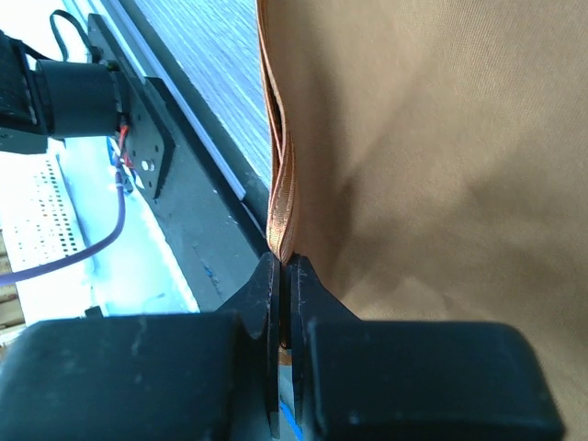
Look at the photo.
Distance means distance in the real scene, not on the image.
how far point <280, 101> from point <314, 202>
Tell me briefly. Best guess: 5.2 cm.
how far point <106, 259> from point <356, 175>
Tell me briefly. Best guess: 50.7 cm.
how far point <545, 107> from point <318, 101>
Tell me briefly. Best guess: 9.1 cm.
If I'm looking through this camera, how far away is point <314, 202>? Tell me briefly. It's about 17.4 cm away.
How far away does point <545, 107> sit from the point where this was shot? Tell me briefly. About 9.5 cm.
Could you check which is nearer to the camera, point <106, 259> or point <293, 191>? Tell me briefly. Pretty sure it's point <293, 191>.
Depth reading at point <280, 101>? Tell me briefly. It's 14.4 cm away.
